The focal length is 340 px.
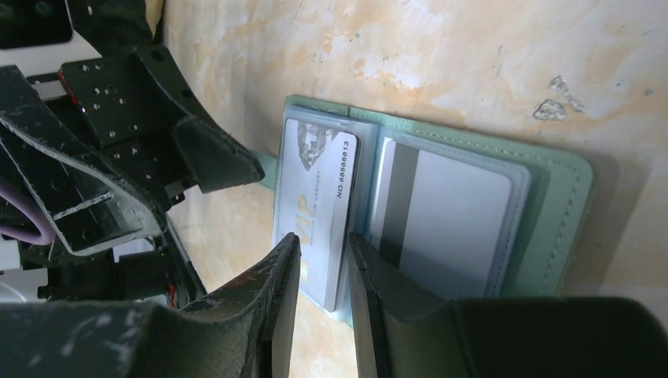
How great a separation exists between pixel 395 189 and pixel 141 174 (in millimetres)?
166

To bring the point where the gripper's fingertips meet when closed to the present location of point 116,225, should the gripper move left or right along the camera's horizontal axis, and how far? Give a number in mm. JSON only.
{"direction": "left", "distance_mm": 106}

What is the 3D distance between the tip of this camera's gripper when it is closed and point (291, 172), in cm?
4.6

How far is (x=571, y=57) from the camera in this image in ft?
0.288

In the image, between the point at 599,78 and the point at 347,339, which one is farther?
the point at 347,339

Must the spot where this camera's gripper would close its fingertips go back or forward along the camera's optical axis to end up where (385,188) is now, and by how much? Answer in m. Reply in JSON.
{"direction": "back", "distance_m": 0.018}

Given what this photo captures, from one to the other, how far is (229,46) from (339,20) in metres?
0.143

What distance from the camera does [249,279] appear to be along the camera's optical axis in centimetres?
9.2

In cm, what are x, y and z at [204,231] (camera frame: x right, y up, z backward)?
(-14.0, -4.3, -36.6)

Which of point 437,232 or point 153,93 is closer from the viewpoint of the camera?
point 437,232

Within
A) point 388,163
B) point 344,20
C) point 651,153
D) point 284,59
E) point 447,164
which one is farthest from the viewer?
point 284,59

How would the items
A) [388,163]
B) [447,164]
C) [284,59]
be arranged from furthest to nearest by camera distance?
[284,59]
[388,163]
[447,164]

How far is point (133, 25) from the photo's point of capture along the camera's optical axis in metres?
0.402

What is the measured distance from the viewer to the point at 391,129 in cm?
13.5

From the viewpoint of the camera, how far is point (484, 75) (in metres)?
0.107

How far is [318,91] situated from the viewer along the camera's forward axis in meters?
0.179

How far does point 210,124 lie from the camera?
19.5 centimetres

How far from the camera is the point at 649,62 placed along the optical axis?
7.6 centimetres

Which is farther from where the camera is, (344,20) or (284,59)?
(284,59)

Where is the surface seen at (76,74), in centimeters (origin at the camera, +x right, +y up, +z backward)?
(-14.9, 6.8, -19.4)

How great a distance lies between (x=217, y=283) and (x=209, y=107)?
175mm

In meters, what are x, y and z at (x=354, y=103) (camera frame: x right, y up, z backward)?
(0.009, 0.040, -0.157)

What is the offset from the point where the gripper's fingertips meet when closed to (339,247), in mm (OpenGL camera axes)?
(6, -5, -4)

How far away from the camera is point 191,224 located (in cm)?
41.2

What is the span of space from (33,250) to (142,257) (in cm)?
17.2

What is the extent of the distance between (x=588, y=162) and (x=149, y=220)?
159 millimetres

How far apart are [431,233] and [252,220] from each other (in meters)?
0.174
